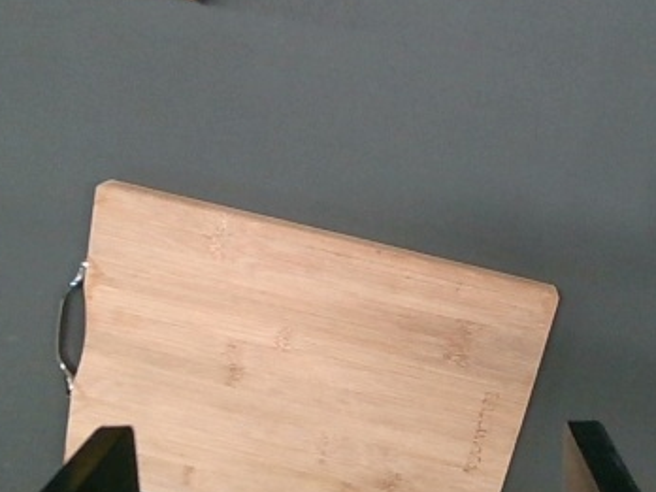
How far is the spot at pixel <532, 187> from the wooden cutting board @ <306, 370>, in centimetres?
20.9 cm
